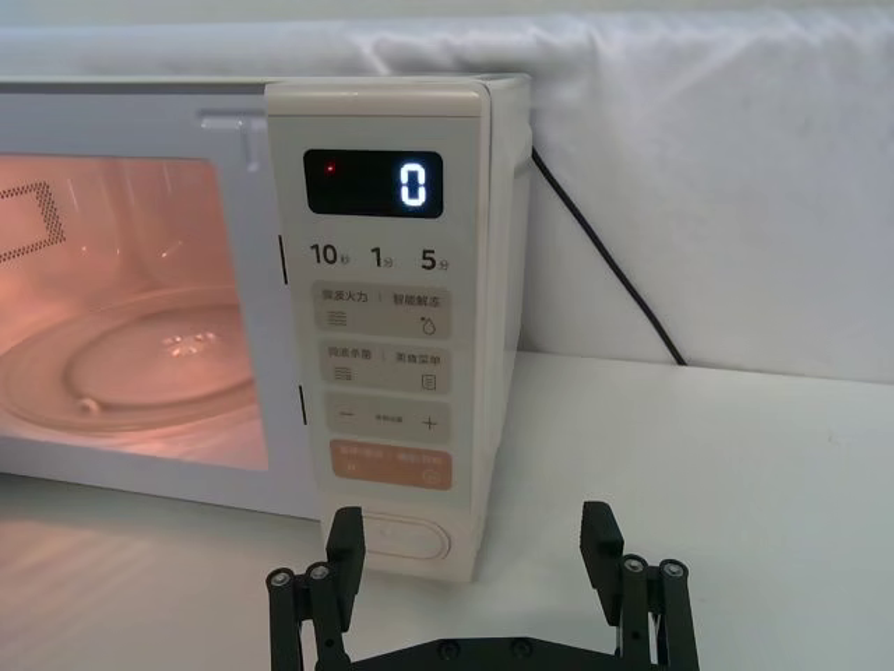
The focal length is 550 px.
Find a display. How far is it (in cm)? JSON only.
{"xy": [375, 183], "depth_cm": 20.1}
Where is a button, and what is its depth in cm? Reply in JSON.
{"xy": [407, 538], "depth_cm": 28.0}
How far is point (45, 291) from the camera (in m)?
0.498
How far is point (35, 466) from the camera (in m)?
0.365
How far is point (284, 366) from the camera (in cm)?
24.7
